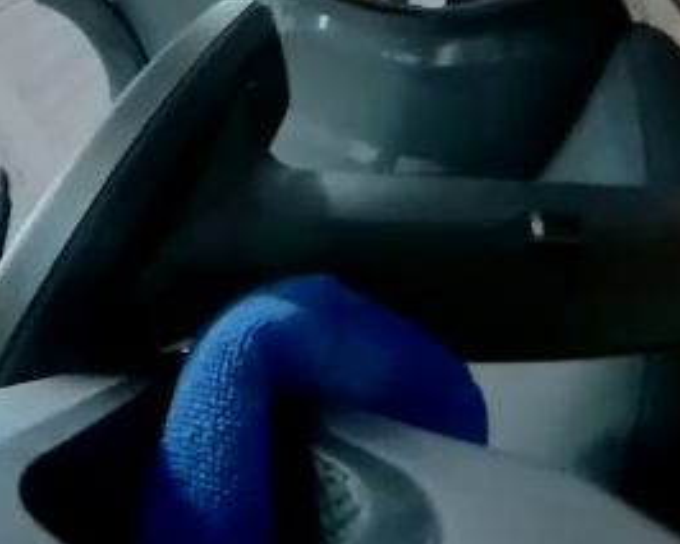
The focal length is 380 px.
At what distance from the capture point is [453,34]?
282 mm

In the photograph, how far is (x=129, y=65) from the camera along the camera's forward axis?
50.1cm

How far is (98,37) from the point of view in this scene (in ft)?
1.438

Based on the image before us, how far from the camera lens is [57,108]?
2.233 meters

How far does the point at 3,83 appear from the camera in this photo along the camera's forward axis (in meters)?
1.465

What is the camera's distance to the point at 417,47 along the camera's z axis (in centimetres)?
29.9

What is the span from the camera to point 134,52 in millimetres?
484

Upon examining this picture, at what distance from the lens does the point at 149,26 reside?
42.8 centimetres
